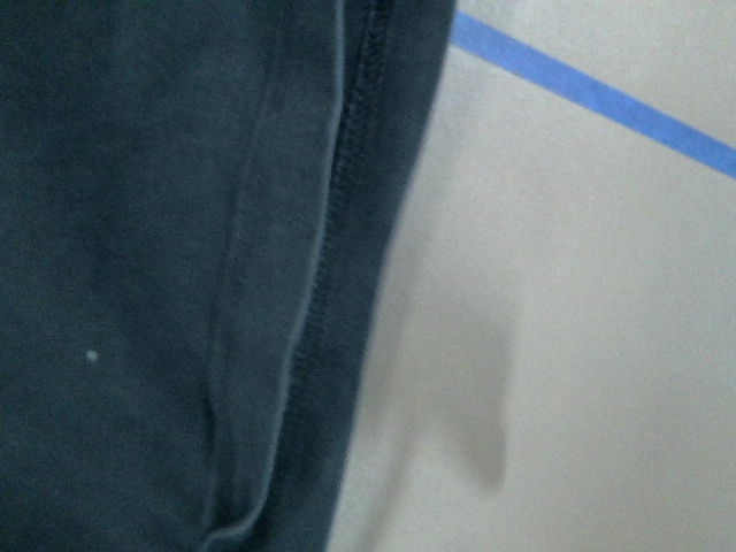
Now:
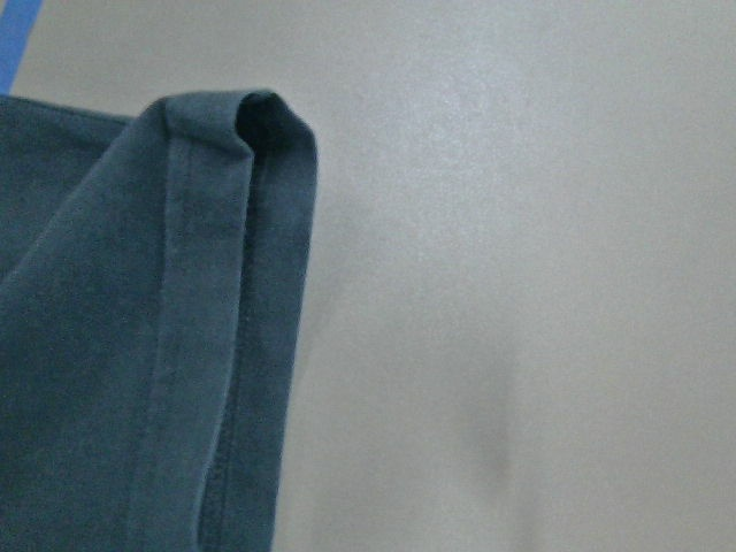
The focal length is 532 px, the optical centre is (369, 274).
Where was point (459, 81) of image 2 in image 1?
out of view
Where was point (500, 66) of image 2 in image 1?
out of view
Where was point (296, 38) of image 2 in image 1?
out of view
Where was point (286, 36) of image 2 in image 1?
out of view
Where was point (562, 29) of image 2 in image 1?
out of view
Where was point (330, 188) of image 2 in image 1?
out of view
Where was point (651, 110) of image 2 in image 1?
out of view
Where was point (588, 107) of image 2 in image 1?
out of view
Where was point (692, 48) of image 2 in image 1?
out of view
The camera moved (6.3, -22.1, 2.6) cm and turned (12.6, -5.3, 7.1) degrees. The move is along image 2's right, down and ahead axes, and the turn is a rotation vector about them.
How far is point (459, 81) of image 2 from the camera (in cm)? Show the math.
Same point in image 1: out of view, so can't triangulate
Estimated depth ≈ 19.8 cm
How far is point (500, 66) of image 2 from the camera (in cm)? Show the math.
Same point in image 1: out of view, so can't triangulate
Estimated depth ≈ 20.3 cm
